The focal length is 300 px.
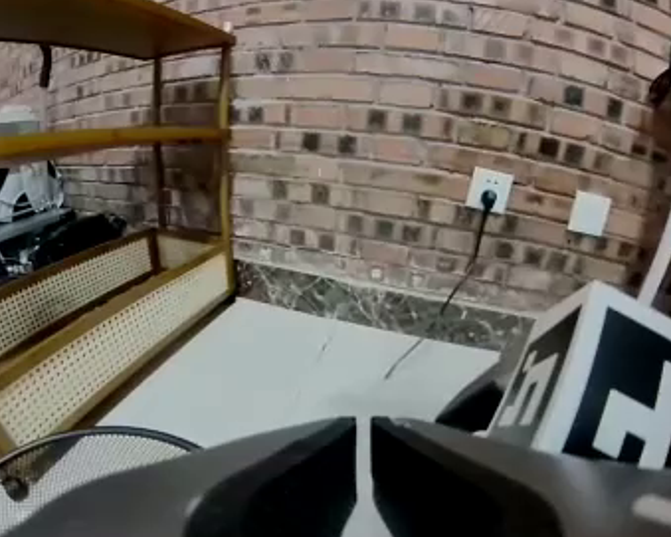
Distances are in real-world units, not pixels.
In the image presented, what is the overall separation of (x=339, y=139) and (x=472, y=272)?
0.432 metres

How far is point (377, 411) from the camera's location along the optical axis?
20.36 inches

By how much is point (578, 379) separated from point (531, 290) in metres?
0.695

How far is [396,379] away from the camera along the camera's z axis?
1.964ft

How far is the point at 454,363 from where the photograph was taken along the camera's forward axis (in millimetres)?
653

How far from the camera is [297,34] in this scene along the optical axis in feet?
1.895

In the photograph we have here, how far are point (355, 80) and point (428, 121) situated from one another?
181 millimetres

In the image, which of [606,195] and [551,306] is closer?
[606,195]

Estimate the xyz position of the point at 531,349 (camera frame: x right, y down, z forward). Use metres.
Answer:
(0.081, 0.034, 0.108)

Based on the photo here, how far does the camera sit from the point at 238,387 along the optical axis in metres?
0.545

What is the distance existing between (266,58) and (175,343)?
689mm

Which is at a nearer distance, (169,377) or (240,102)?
(169,377)

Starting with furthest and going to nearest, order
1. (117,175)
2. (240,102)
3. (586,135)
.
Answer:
(117,175), (240,102), (586,135)

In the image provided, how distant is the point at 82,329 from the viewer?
1.248 ft

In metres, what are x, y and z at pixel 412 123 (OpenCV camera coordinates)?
(0.159, -0.306, 0.585)

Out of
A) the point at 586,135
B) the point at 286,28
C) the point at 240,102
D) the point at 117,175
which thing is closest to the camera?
the point at 586,135

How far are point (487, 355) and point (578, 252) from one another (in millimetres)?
334

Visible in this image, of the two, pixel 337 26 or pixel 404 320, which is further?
pixel 404 320

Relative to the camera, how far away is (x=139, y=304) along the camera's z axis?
492 millimetres

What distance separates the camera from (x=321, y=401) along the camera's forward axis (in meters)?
0.533

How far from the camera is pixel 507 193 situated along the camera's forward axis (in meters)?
0.567

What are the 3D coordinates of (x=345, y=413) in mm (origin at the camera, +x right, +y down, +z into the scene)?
(16, 263, 511)

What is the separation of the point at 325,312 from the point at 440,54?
66.4cm
